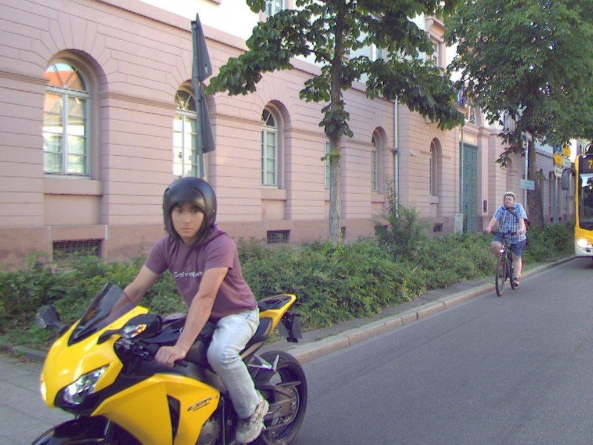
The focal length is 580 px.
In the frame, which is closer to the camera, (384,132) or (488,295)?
(488,295)

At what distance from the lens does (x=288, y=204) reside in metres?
17.3

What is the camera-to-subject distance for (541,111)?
57.7 feet

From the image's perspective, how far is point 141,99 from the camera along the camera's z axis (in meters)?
12.9

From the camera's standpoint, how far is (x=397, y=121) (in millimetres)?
22270

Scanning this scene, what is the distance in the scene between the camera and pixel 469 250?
504 inches

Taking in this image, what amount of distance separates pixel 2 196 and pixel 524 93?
1401 cm

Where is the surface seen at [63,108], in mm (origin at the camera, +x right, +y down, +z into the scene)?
(-4606, -2201, 11976)

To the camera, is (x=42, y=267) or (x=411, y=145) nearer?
(x=42, y=267)

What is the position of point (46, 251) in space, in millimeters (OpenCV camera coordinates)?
(-3216, 352, 7891)

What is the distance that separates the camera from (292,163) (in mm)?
17211

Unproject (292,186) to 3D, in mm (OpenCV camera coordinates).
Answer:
(-83, -1028, 17206)

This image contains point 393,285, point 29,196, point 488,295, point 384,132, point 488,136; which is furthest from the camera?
point 488,136

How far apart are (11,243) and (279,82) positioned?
8.59m

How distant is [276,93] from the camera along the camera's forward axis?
54.3ft

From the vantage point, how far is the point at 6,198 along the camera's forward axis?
10720mm

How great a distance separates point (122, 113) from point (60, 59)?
1.51m

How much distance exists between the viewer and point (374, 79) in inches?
391

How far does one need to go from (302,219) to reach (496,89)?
6.90 m

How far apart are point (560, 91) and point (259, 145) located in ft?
34.3

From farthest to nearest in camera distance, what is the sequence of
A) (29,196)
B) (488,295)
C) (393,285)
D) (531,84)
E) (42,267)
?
(531,84), (29,196), (488,295), (393,285), (42,267)

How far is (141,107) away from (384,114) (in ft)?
36.5

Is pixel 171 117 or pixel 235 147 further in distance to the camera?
pixel 235 147
